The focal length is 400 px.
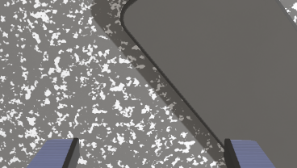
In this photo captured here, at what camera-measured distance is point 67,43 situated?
0.691ft

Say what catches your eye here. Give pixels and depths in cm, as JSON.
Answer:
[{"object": "phone", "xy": [243, 60], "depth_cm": 20.5}]

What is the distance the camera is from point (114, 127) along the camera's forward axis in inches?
8.97

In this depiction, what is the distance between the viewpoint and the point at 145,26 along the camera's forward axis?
0.653 feet

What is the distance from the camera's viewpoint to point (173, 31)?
20.0cm

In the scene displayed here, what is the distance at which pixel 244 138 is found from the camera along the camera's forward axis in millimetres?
221
